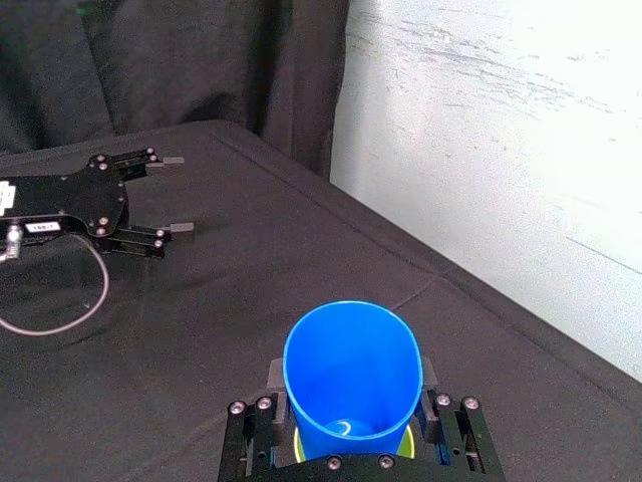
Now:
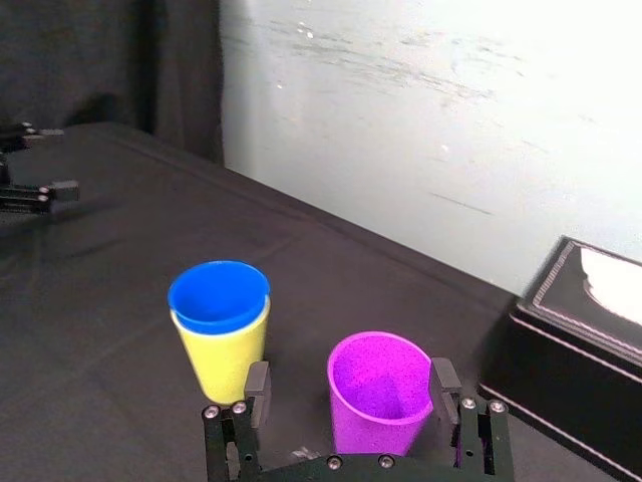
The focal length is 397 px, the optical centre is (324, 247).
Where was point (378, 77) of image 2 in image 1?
[526, 97]
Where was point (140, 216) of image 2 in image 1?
[249, 243]
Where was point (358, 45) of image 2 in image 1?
[507, 56]
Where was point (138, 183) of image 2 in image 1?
[248, 199]
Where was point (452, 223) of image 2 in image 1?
[594, 278]
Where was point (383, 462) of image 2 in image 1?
on the gripper
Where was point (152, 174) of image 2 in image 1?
[262, 189]
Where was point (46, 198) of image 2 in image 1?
[162, 243]
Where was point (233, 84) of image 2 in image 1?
[348, 85]
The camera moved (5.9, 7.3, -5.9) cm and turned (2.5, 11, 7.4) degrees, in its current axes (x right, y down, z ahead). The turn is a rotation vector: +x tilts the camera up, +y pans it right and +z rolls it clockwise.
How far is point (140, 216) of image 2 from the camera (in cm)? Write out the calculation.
Match in image 1: (249, 243)
Lens distortion: small
Without the rotation = (249, 243) rotated by (-2.5, -11, -7.4) degrees = (167, 276)
Disparity in y = 276 - 216 = 60 px
Pixels from centre = 276 - 247 = 29 px
Depth = (focal length × move down - pixels from centre × move ahead) / disparity = (397 × 7.3 - 29 × (-5.9)) / 60 = (2898.1 - (-171.1)) / 60 = 3069.2 / 60 = 51.2 cm
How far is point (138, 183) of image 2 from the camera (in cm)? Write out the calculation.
Match in image 1: (248, 199)
Lens distortion: small
Without the rotation = (248, 199) rotated by (-2.5, -11, -7.4) degrees = (161, 230)
Disparity in y = 230 - 183 = 47 px
Pixels from centre = 230 - 247 = -17 px
Depth = (focal length × move down - pixels from centre × move ahead) / disparity = (397 × 7.3 - (-17) × (-5.9)) / 47 = (2898.1 - 100.3) / 47 = 2797.8 / 47 = 59.5 cm
